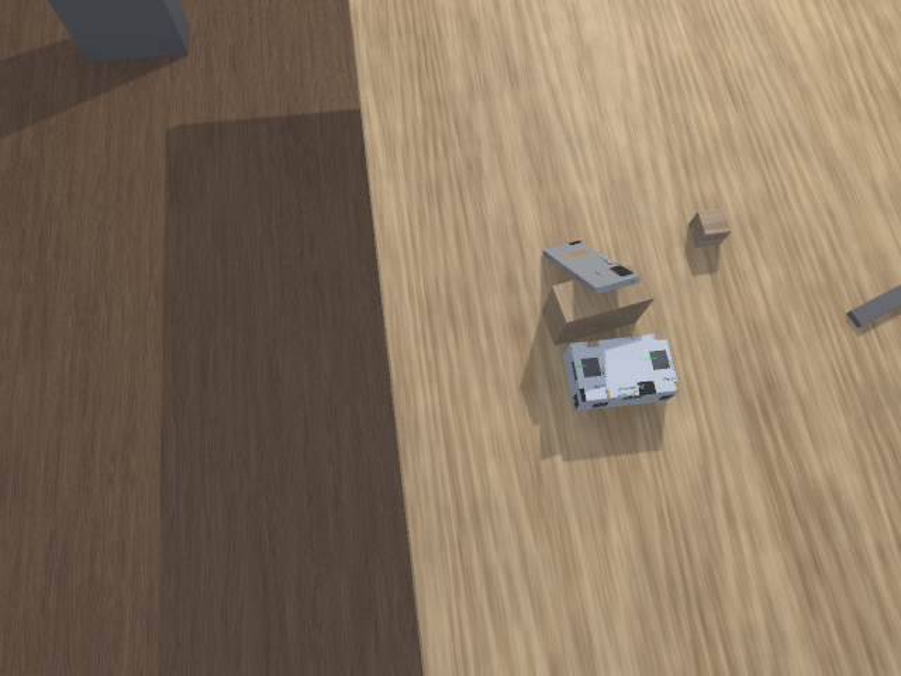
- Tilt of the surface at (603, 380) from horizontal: 0 degrees
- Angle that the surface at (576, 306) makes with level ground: 0 degrees
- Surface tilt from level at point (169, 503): 0 degrees
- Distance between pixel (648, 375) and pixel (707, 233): 6.7in
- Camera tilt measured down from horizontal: 69 degrees
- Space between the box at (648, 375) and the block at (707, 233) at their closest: 4.8in
